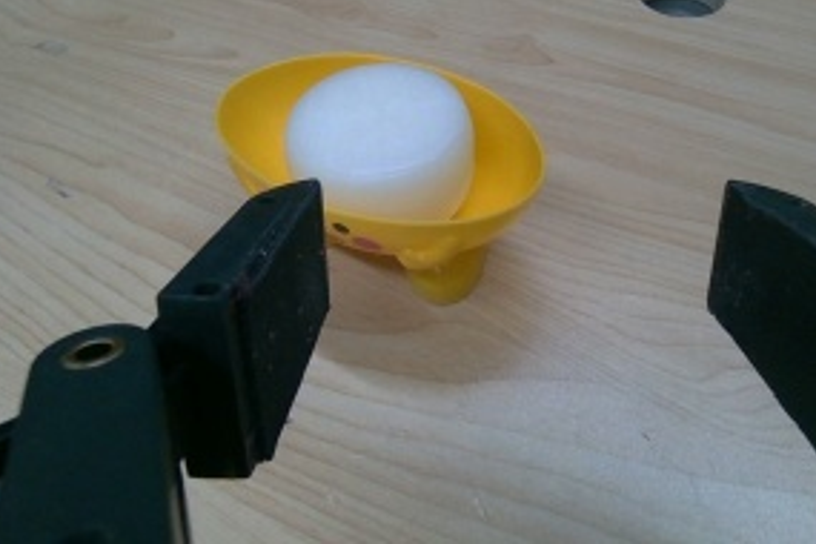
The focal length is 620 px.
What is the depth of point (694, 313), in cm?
22.6
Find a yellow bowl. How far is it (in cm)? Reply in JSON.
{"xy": [436, 250], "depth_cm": 20.0}
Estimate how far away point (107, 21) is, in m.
0.379
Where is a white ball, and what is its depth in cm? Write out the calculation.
Position in the image: (379, 136)
Edges: (287, 141), (470, 141)
Size in the image = 470 − 287 = 183 px
True size ≈ 6.1 cm
Depth = focal length × true size ÷ size in the image = 620 × 6.1 ÷ 183 = 20.7 cm
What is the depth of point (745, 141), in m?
0.281
